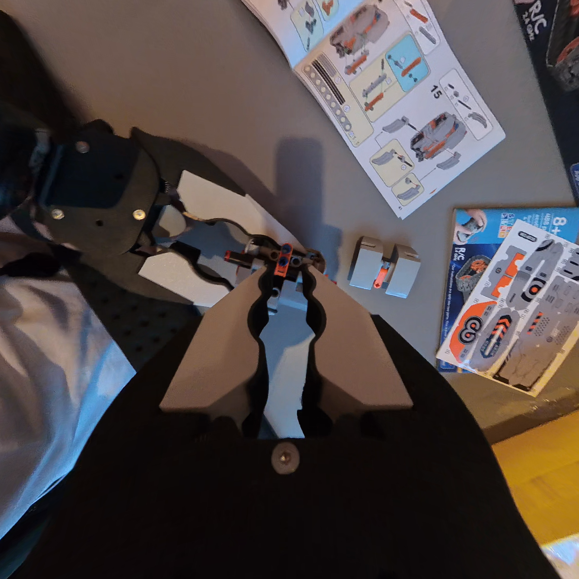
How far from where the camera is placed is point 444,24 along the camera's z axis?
0.751 ft

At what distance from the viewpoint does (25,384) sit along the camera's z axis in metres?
0.242

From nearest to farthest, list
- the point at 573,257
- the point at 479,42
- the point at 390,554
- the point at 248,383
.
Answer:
the point at 390,554
the point at 248,383
the point at 479,42
the point at 573,257

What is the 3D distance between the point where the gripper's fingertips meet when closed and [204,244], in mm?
158

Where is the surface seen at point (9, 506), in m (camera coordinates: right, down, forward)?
(-0.261, 0.202, 0.226)

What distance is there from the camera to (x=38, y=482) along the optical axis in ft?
0.832

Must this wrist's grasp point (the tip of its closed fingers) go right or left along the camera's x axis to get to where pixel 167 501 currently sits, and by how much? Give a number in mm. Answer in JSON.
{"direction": "left", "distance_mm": 21}

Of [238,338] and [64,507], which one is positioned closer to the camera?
[64,507]

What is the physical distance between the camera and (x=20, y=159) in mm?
88

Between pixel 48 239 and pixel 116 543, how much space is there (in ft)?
0.849

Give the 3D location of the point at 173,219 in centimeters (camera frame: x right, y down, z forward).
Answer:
(-8.6, -5.2, 18.2)

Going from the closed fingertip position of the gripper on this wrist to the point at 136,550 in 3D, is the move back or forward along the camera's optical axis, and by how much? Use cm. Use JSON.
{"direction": "back", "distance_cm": 11.4}

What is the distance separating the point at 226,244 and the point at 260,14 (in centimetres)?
20.9

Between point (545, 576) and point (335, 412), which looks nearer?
point (545, 576)

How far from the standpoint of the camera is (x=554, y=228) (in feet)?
0.824

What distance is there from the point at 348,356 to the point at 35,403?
336 millimetres

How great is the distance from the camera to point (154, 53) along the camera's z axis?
24.3 cm

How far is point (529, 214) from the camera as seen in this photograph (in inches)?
9.83

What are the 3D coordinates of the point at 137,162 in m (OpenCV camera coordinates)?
(-0.089, -0.075, 0.142)

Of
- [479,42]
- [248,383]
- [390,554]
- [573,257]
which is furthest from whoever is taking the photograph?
[573,257]

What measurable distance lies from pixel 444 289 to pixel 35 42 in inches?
19.59

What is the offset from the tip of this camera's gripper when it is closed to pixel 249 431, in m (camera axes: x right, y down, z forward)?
(-0.046, 0.184, 0.137)

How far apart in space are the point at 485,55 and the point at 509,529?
35.7cm

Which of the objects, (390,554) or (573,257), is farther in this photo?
(573,257)

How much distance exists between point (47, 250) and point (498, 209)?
1.647ft

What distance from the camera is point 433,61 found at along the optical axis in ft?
0.760

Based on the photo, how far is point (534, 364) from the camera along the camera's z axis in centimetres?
28.1
